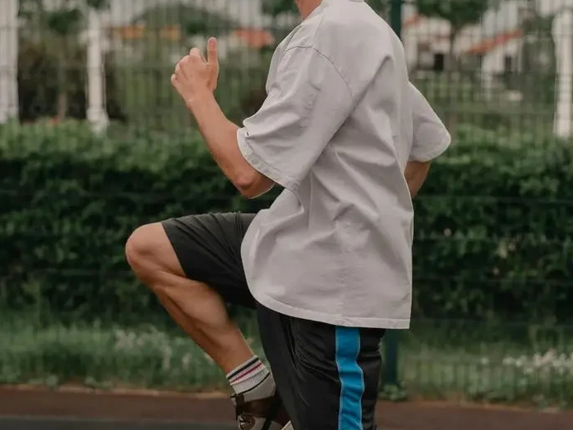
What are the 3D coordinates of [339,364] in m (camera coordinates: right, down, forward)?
(0.13, 0.36, 5.22)

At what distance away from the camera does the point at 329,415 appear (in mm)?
5243

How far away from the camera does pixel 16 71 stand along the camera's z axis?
33.6 ft

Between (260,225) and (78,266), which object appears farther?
(78,266)

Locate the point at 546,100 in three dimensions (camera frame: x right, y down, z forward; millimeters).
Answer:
(1124, -495, 9370)

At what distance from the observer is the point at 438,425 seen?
29.9 ft

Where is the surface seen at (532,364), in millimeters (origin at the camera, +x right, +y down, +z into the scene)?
(1131, 687, 9962)

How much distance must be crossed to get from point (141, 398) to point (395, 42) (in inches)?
193

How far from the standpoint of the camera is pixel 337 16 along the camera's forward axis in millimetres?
4959

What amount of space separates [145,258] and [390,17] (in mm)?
3487

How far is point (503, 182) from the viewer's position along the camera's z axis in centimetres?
1006

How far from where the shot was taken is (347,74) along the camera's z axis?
4912mm

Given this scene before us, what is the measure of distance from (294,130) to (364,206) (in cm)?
31

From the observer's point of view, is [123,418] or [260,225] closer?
[260,225]

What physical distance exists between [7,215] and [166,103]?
1.16 meters

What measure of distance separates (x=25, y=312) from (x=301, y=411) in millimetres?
5586

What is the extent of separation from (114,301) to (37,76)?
1.22 m

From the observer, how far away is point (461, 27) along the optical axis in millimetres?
9430

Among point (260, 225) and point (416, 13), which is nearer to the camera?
point (260, 225)

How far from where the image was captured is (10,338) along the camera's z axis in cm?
1064

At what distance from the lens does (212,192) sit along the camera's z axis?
1061cm
